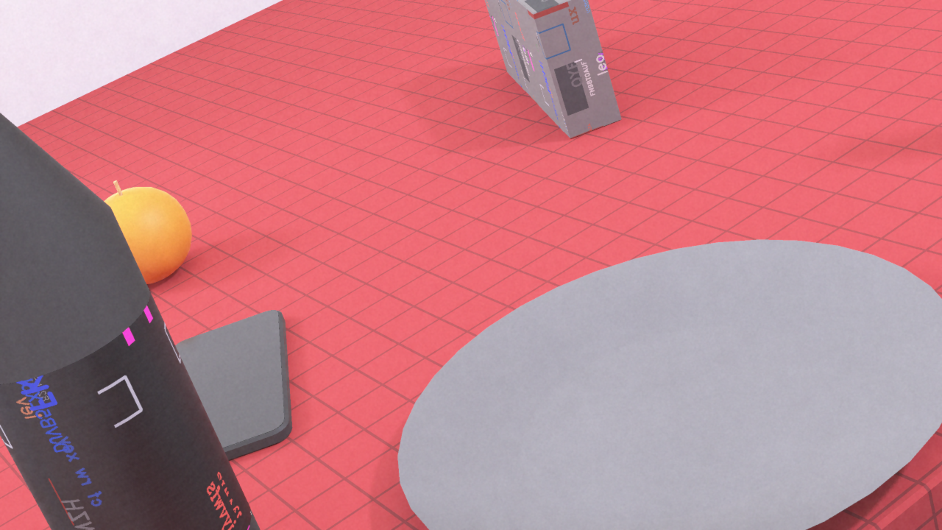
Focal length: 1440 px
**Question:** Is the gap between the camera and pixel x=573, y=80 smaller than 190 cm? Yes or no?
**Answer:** yes

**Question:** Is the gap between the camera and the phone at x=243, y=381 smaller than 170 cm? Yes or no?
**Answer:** yes

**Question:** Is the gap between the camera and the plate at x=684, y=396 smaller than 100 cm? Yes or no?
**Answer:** yes

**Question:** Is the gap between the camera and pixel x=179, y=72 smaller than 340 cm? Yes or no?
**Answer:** yes

